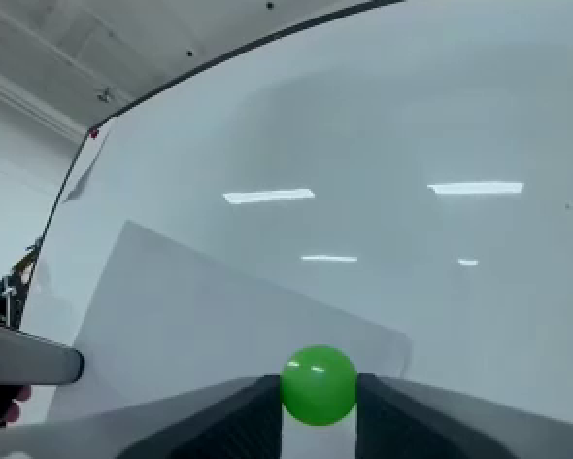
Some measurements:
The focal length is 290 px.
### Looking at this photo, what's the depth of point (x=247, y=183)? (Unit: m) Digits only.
0.302

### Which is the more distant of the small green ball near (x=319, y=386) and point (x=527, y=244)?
point (x=527, y=244)

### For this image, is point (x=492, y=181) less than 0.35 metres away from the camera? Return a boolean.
true

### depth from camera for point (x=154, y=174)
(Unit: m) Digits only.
0.415

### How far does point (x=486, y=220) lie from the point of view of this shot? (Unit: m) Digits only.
0.173

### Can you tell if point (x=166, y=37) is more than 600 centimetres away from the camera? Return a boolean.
false

